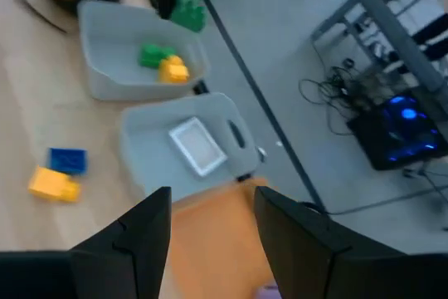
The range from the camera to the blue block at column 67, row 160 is 0.365 metres.
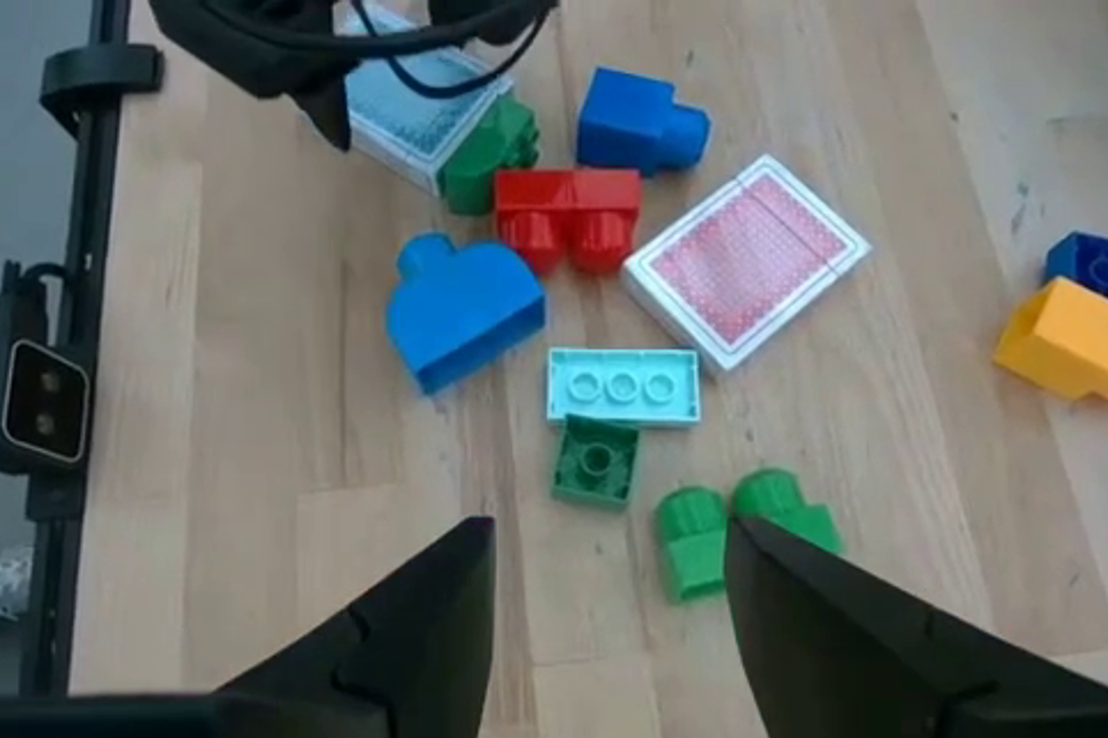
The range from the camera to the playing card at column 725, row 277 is 0.323 metres.
